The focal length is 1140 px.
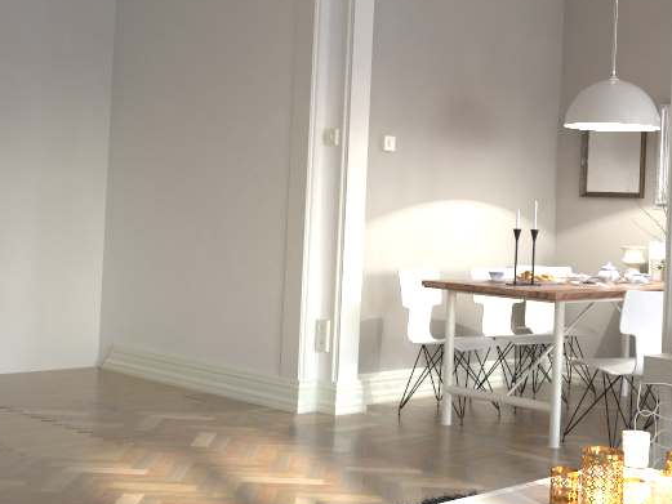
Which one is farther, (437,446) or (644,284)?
(644,284)

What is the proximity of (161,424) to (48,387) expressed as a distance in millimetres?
1297

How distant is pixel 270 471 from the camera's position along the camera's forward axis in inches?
190

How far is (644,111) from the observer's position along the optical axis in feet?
19.8

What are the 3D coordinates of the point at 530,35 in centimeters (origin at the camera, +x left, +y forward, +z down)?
(-129, 743, -143)

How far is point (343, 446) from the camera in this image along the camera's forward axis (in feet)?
17.6

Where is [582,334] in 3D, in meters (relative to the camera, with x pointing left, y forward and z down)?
(-1.52, 6.99, 0.51)

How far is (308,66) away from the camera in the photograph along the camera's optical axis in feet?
20.2

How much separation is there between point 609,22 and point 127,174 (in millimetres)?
3308

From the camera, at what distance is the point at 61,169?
7.38 m

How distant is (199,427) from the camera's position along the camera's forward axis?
5708mm

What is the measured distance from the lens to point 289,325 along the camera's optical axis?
626 cm

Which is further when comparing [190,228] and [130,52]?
[130,52]

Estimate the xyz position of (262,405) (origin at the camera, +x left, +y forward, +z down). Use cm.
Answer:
(40, 637, 84)

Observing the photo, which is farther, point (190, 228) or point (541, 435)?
point (190, 228)

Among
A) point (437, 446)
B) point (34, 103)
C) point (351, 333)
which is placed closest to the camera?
point (437, 446)

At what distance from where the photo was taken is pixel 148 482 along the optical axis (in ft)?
15.0

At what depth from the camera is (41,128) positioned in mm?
7270

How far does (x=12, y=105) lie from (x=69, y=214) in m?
0.79

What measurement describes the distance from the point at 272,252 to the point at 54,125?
1889 mm

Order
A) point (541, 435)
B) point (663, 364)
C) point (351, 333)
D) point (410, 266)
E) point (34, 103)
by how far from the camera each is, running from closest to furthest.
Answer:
point (663, 364), point (541, 435), point (351, 333), point (410, 266), point (34, 103)

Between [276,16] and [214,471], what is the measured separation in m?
2.73

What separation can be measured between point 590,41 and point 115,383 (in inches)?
148
